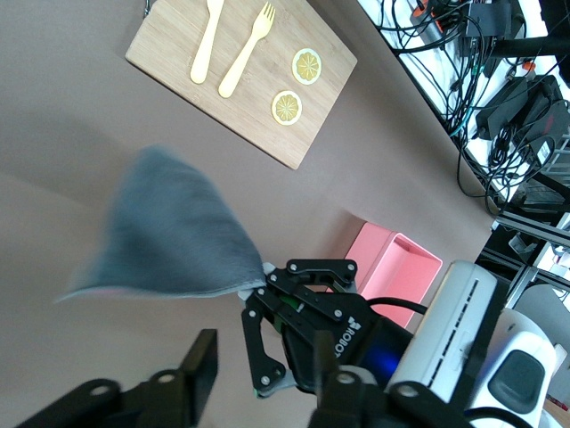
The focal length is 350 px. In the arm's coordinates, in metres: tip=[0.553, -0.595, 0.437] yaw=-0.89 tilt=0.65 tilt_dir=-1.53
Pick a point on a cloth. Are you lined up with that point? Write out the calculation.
Cloth: pixel (169, 232)
Where the gripper would land if lowered straight down: (183, 234)
Offset right in the picture: about -0.007 m
Offset up in the picture: about -0.004 m
Picture right, in the arm's axes = (cos(yaw), sin(yaw)) = (cos(-0.89), sin(-0.89)) = (0.629, -0.777)
Picture up, in the arm's axes = (-sin(yaw), cos(yaw)) = (0.777, 0.629)
Move = offset right * picture right + offset up * picture up = -0.007 * (0.629, -0.777) + (-0.004) * (0.777, 0.629) = (-0.008, 0.003) m
Goal = tip + move = (0.553, -0.595) + (-0.008, 0.003) = (0.545, -0.592) m
Distance to move = sqrt((-0.008)^2 + 0.003^2) = 0.009 m
Lined up (within 0.02 m)? 0.009 < 0.02, so yes
